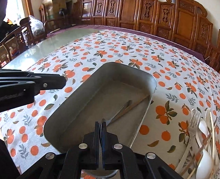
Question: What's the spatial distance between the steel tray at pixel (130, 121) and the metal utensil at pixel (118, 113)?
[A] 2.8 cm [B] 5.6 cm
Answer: [A] 2.8 cm

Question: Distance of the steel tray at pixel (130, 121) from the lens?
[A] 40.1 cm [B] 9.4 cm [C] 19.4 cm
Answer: [C] 19.4 cm

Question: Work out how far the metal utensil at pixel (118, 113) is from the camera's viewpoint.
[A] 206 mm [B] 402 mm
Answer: [A] 206 mm

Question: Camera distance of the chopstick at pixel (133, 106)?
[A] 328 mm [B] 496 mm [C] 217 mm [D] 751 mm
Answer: [C] 217 mm

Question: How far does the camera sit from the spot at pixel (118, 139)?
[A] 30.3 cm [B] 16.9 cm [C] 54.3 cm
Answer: [B] 16.9 cm

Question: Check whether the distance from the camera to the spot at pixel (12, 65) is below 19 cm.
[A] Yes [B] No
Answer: [B] No

